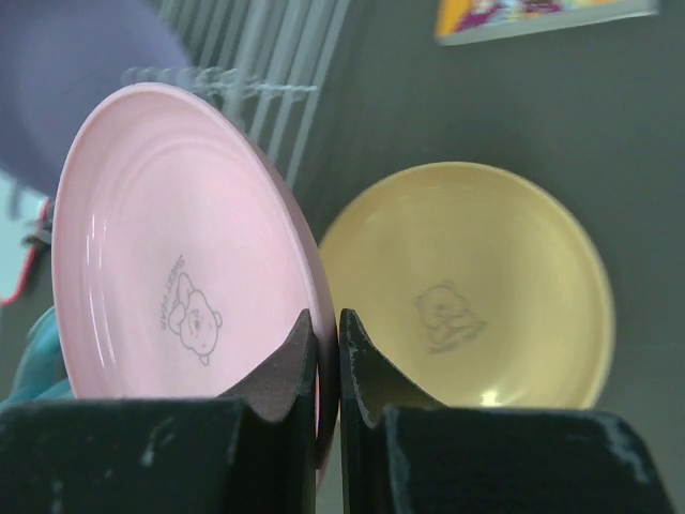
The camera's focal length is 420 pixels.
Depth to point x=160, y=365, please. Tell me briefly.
Somewhere near 211 mm.
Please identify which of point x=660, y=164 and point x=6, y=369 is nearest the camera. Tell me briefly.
That's point x=660, y=164.
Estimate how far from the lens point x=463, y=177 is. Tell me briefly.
270 mm.
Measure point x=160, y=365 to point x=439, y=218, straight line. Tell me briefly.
About 194 mm, straight-line.
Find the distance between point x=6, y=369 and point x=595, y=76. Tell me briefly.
About 828 mm.
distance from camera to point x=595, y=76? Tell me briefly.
I'd estimate 255 mm.
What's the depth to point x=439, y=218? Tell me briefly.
The camera is 288 mm from point x=439, y=218.
